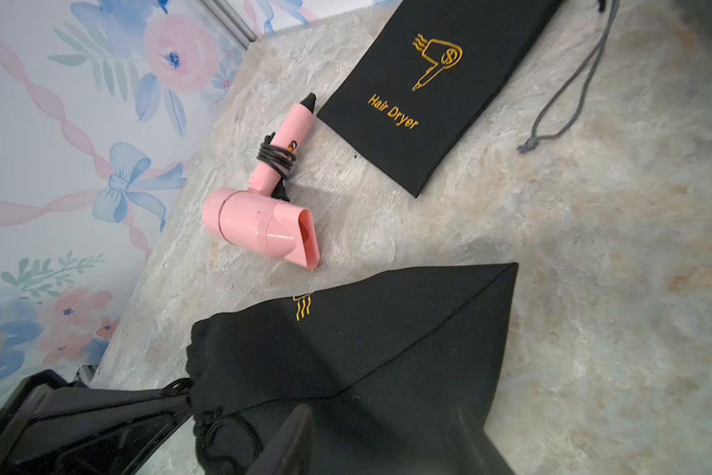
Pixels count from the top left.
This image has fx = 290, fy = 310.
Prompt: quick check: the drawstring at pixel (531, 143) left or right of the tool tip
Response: To reach the drawstring at pixel (531, 143), the hand has to go right.

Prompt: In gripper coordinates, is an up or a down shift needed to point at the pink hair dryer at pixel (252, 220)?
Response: For pointing at the pink hair dryer at pixel (252, 220), the required vertical shift in the end effector's frame is down.

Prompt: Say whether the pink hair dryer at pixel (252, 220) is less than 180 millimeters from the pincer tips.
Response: Nope

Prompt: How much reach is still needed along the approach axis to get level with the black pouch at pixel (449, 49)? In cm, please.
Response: The black pouch at pixel (449, 49) lies ahead of the gripper tips, along the gripper axis, by 34.3 centimeters.

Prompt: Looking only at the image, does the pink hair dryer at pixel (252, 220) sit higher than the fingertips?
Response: Yep.

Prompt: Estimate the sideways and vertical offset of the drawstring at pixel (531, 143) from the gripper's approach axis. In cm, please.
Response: The sideways and vertical offset from the gripper's axis to the drawstring at pixel (531, 143) is 13.4 centimeters right and 5.7 centimeters up.

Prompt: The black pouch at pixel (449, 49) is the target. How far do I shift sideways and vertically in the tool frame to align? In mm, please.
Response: The in-plane displacement from the gripper axis to the black pouch at pixel (449, 49) amounts to 74 millimeters right and 141 millimeters up.

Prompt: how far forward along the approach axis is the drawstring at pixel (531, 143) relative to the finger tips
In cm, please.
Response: The axial distance from the jaws to the drawstring at pixel (531, 143) is 21.9 centimeters.

